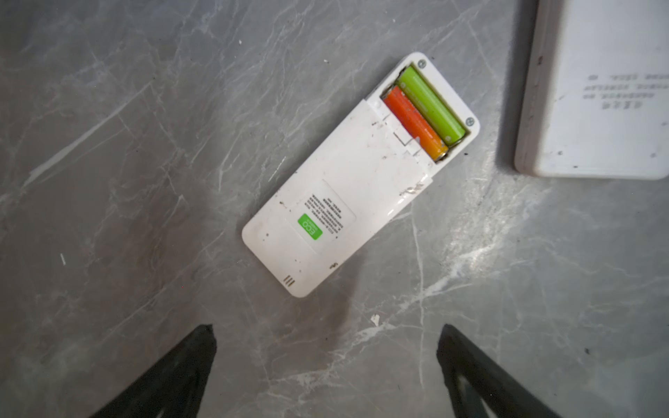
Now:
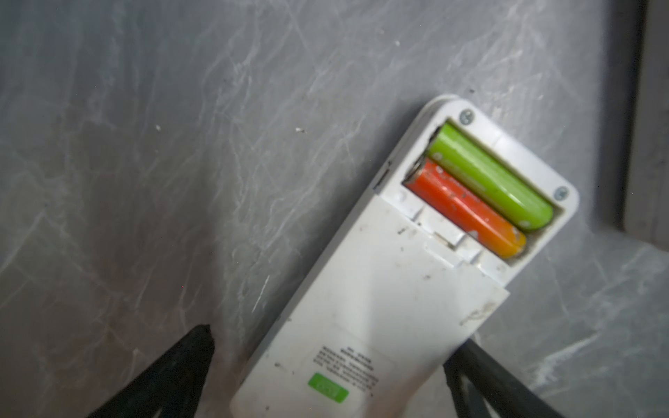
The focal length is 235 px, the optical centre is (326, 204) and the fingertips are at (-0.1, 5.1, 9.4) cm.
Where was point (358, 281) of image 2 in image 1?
[342, 152]
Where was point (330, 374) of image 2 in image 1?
[313, 216]
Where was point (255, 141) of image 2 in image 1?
[298, 63]
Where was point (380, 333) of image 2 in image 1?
[350, 192]
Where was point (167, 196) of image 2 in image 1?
[233, 88]
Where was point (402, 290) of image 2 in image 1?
[368, 164]
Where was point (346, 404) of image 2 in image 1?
[318, 241]
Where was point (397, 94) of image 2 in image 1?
[388, 51]
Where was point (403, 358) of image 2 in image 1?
[361, 213]
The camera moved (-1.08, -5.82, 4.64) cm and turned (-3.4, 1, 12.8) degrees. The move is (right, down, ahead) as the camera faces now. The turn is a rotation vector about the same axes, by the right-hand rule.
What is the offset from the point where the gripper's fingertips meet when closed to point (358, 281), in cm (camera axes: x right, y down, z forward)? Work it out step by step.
Match in image 1: (342, 152)
Lens distortion: small
Without the rotation = (342, 152) rotated by (3.4, -1, -12.8) degrees = (324, 135)
Parallax in y = 135 - 281 = -146 px
Pixels from centre = 135 - 204 = -69 px
Depth = (focal length * move down - pixels from centre * move ahead) / parallax = (235 * (-5.82) - (-69) * 4.64) / (-146) = (-1367.7 - (-320.16)) / (-146) = -1047.54 / (-146) = 7.2 cm
Right of the camera ~ 1.0 cm
Down from the camera ~ 2.2 cm
Offset = (right, down, depth) - fingertips = (1.0, 2.2, 7.2) - (-0.1, 5.1, 9.4) = (1.1, -2.9, -2.2) cm
Is that point where the fingertips would close? no
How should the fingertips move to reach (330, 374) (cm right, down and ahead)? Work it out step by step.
Match in image 1: (313, 216)
Lens distortion: small
Without the rotation = (313, 216) rotated by (3.4, -1, -12.8) degrees = (310, 205)
Parallax in y = 205 - 374 = -169 px
Pixels from centre = 205 - 204 = 1 px
Depth = (focal length * move down - pixels from centre * move ahead) / parallax = (235 * (-5.82) - 1 * 4.64) / (-169) = (-1367.7 - 4.64) / (-169) = -1372.34 / (-169) = 8.1 cm
Right of the camera ~ 0.1 cm
Down from the camera ~ 5.5 cm
Offset = (right, down, depth) - fingertips = (0.1, 5.5, 8.1) - (-0.1, 5.1, 9.4) = (0.2, 0.4, -1.3) cm
Is that point where the fingertips would close? yes
